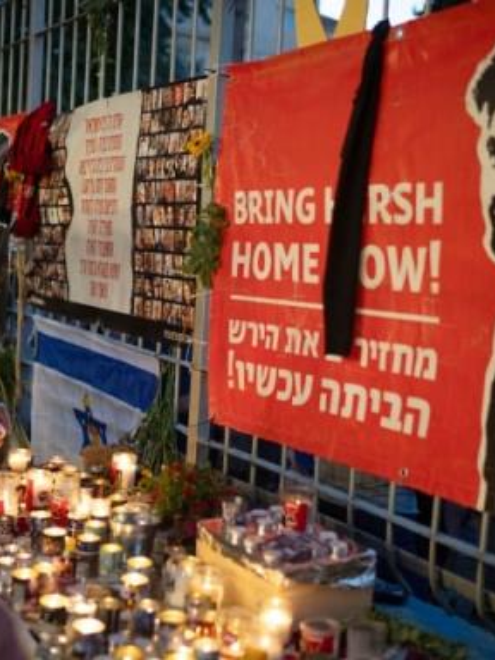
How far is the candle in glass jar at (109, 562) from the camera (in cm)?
268.4
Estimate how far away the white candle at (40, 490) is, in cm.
331.8
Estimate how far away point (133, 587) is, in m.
2.504
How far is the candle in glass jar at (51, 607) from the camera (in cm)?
239.3
